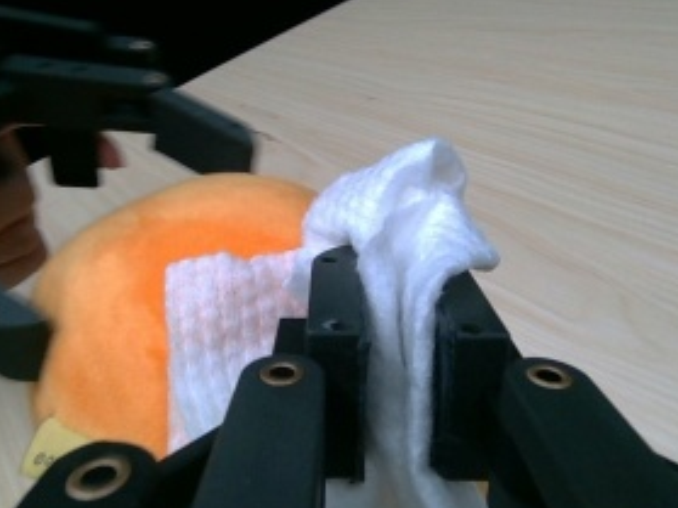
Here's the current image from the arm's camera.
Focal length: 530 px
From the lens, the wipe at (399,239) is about 9 cm away.
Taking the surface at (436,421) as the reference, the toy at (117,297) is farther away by 3 cm.
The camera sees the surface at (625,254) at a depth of 23 cm.
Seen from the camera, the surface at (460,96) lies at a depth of 38 cm.
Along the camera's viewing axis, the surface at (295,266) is 10 cm out.
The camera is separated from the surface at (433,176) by 10 cm.
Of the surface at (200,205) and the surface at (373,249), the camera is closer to the surface at (373,249).
